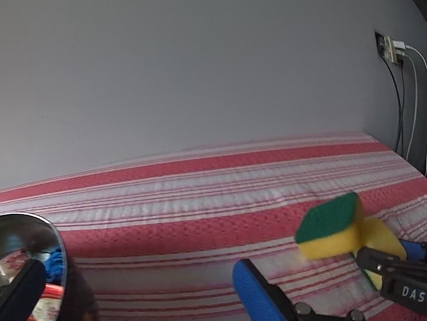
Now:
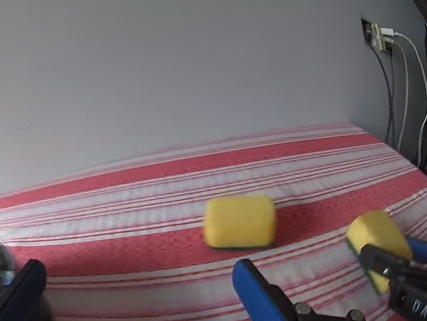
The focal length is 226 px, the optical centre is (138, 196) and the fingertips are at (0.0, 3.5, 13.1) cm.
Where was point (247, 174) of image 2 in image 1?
[269, 172]
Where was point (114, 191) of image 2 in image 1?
[145, 183]
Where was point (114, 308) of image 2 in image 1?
[156, 285]
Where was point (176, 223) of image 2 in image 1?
[208, 211]
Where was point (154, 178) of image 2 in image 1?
[184, 172]
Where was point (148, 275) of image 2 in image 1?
[185, 256]
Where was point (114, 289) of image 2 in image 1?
[154, 268]
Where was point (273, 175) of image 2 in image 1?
[292, 174]
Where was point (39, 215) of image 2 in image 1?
[70, 203]
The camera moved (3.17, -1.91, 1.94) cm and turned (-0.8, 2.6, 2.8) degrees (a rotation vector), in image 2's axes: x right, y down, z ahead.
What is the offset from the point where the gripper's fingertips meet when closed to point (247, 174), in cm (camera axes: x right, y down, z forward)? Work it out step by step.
In image 1: (269, 172)
Lens distortion: too large to triangulate
Depth ≈ 29.2 cm
Right of the camera ≈ 15.5 cm
Down from the camera ≈ -3.1 cm
From the fingertips = (right, down, depth) - fingertips = (15.5, -3.1, 29.2) - (0.0, 3.5, 13.1) = (15.5, -6.6, 16.1) cm
Would the fingertips close on that exact spot? no
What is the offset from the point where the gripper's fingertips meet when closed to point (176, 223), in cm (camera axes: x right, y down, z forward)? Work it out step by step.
In image 1: (208, 211)
Lens distortion: too large to triangulate
Depth ≈ 25.0 cm
Right of the camera = (x - centre x) * depth / focal length = (176 - 138) * 25.0 / 226 = 4.2 cm
Down from the camera = (y - centre y) * depth / focal length = (223 - 196) * 25.0 / 226 = 3.0 cm
From the fingertips = (right, down, depth) - fingertips = (4.2, 3.0, 25.0) - (0.0, 3.5, 13.1) = (4.2, -0.5, 11.9) cm
Would the fingertips close on that exact spot? no
